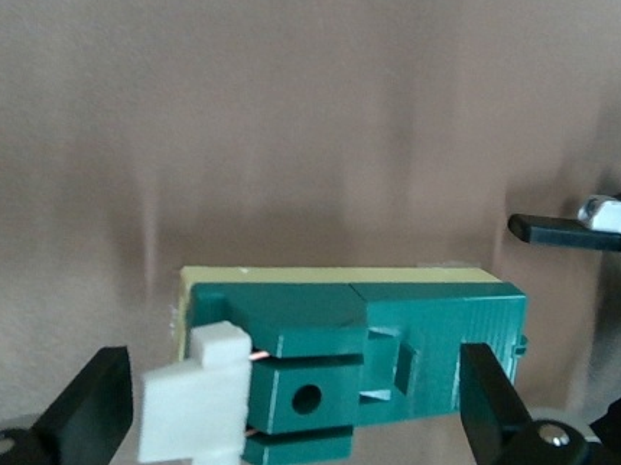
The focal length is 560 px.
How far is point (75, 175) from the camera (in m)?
0.166
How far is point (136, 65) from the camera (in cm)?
16.8
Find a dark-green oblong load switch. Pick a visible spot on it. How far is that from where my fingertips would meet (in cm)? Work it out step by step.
Where the fingertips would meet: at (295, 354), depth ~ 16.4 cm
Dark-green oblong load switch: at (363, 350), depth ~ 15.6 cm
Forward = object depth - fingertip depth = 15.6 - 16.4 = -0.8 cm
Right of the fingertips ~ 1.9 cm
Down from the fingertips ~ -0.4 cm
Straight-line distance = sqrt(forward**2 + right**2 + down**2) = sqrt((-0.8)**2 + 1.9**2 + (-0.4)**2) = 2.1 cm
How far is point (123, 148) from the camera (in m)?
0.170
